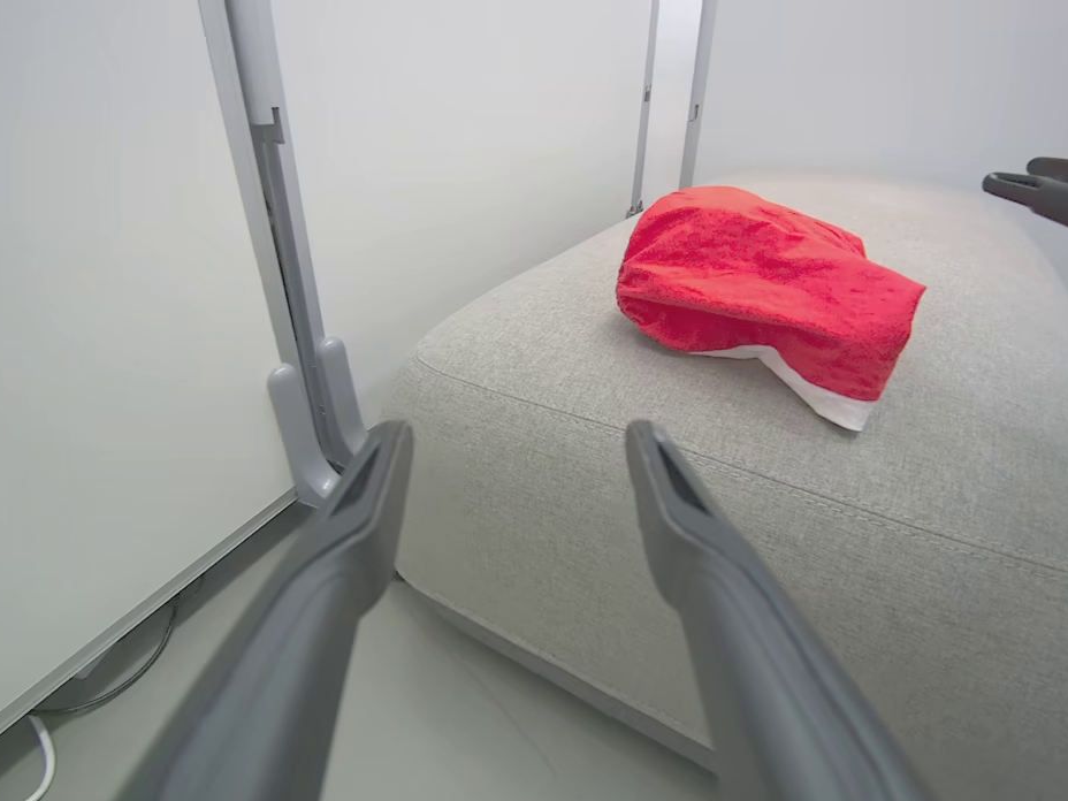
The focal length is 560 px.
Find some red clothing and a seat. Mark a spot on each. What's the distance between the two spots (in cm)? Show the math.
Red clothing: pixel (755, 288), depth ≈ 34.2 cm
Seat: pixel (836, 518), depth ≈ 29.9 cm
Offset in the image plane ≈ 13.4 cm
Depth offset = 34.2 - 29.9 = 4.3 cm
Distance = √(offset in the image plane² + depth offset²) = √(13.4² + 4.3²) = 14.1 cm
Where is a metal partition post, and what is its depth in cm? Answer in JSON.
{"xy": [297, 288], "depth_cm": 63.6}
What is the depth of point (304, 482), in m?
0.70
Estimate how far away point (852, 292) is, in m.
0.32
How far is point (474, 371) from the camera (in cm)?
42.7
